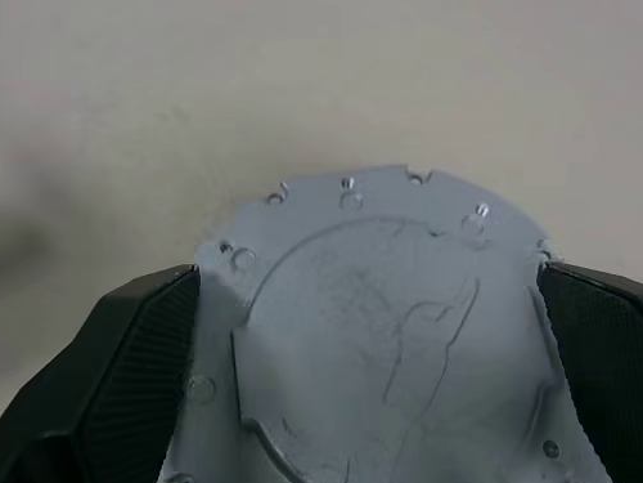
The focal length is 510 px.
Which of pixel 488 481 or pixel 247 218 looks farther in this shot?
pixel 247 218

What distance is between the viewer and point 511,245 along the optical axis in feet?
0.339

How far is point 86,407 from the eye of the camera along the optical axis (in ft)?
0.188

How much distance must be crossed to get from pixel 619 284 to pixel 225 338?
0.220 ft

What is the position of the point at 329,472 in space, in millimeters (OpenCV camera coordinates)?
(1, 37, 83)

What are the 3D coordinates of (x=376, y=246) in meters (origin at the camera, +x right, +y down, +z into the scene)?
(0.011, 0.001, 0.101)

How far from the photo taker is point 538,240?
0.105 metres

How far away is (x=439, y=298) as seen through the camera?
0.096 m

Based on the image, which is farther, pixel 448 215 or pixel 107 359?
pixel 448 215

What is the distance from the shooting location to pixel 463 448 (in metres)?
0.084

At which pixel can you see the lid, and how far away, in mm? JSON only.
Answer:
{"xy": [374, 340], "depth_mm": 93}

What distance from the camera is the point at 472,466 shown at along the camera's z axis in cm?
8.3

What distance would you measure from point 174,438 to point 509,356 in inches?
2.36

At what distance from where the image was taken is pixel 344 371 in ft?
0.297

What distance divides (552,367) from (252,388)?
53 mm

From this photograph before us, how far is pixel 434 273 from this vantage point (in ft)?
0.324

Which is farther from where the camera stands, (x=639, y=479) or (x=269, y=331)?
(x=269, y=331)

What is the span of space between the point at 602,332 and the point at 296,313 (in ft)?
0.167
